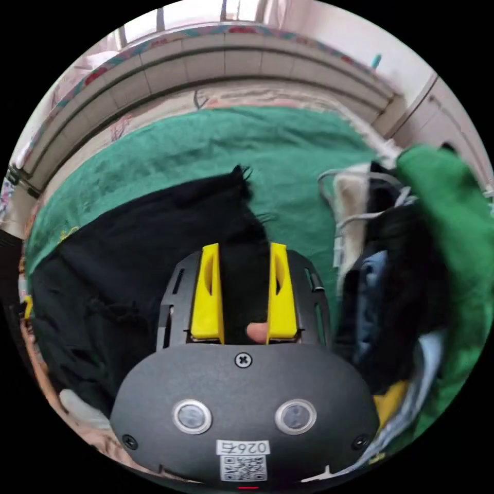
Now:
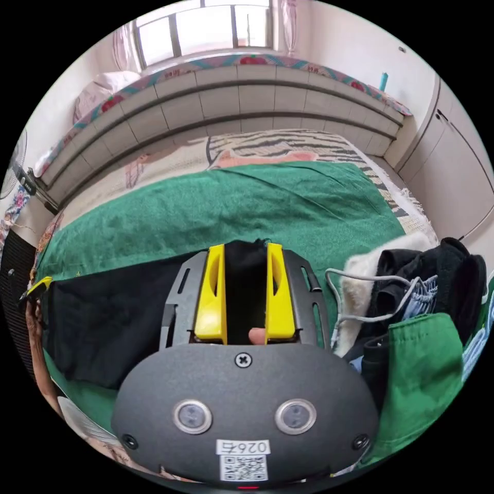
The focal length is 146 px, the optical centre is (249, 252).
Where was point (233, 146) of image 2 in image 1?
[220, 95]
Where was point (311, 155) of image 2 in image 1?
[297, 104]
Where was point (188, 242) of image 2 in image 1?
[178, 163]
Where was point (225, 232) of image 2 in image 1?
[216, 152]
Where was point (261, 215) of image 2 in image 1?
[251, 138]
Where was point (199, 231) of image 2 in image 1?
[190, 153]
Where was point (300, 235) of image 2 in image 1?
[290, 155]
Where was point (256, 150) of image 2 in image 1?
[243, 97]
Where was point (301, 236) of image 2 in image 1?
[291, 156]
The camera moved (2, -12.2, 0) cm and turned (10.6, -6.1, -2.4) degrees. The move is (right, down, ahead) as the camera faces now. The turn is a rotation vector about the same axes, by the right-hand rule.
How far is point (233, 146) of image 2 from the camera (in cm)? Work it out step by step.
Match in image 1: (220, 95)
Lens distortion: too large to triangulate
Estimated depth ~ 46.1 cm
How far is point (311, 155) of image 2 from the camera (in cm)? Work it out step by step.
Match in image 1: (297, 104)
Lens distortion: too large to triangulate
Estimated depth ~ 42.4 cm
